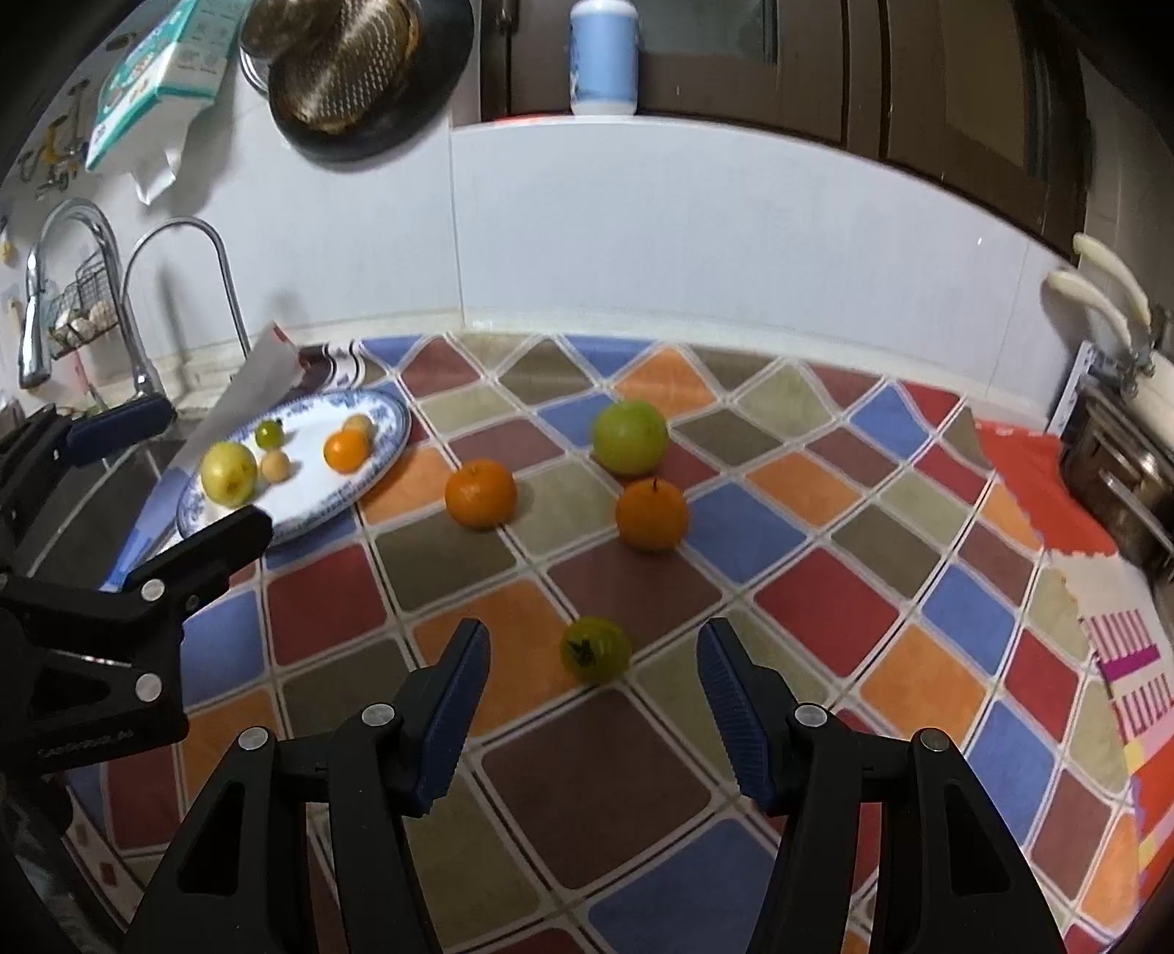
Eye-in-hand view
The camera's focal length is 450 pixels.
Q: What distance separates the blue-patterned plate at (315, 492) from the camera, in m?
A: 0.281 m.
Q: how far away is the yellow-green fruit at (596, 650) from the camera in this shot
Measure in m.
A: 0.176 m.
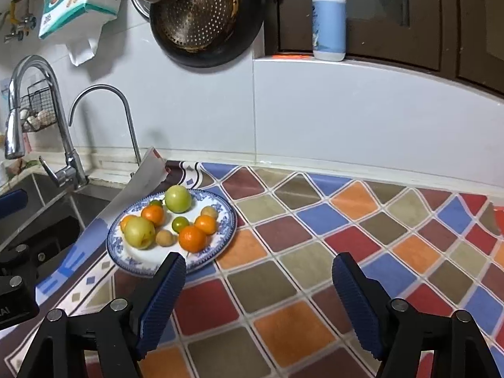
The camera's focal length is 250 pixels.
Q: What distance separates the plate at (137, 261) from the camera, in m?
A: 0.310 m.
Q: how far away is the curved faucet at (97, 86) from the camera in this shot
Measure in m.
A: 0.342 m.
